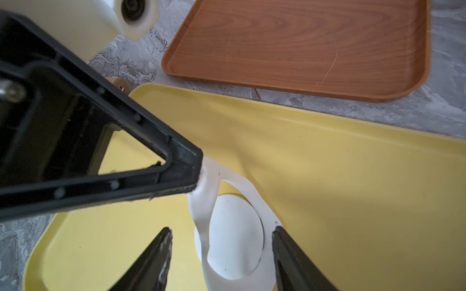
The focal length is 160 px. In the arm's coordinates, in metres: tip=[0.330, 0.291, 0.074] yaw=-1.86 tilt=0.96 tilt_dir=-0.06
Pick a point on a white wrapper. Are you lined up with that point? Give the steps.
White wrapper: at (234, 234)
Where the gripper would land if lowered straight down: (244, 234)
Error right in the image ≈ -0.009 m
Error up in the image ≈ 0.001 m
Image right, in the arm's axes = (cos(yaw), sin(yaw)) = (cos(-1.86), sin(-1.86)) = (-0.285, -0.958)
Image up, in the arm's axes = (-sin(yaw), cos(yaw)) = (0.958, -0.285)
Move = error right * image right + error up * image up = -0.009 * (-0.285, -0.958) + 0.001 * (0.958, -0.285) = (0.004, 0.008) m
Target = tip + move = (0.330, 0.291) + (0.004, 0.008) = (0.334, 0.299) m
Length of the move = sqrt(0.004^2 + 0.008^2) = 0.009 m
Lined up (within 0.02 m)? 0.009 < 0.02, so yes
